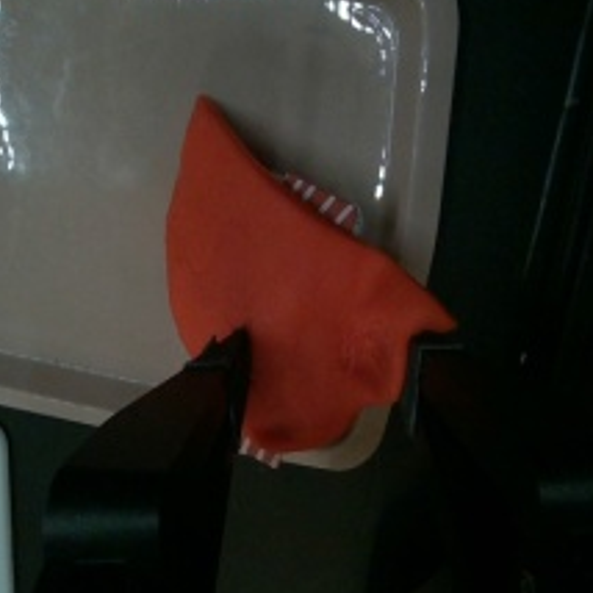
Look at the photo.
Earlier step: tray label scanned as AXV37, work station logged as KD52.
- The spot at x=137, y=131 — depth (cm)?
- 15.5 cm from the camera.
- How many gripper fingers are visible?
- There are two gripper fingers visible.
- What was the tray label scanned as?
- The tray label was scanned as AXV37.
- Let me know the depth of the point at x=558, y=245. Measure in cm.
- The point at x=558, y=245 sits about 16.3 cm away.
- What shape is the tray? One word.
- Rectangular
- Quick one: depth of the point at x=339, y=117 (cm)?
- Roughly 15.2 cm from the viewpoint.
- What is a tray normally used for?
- It is normally used for holding or carrying things.
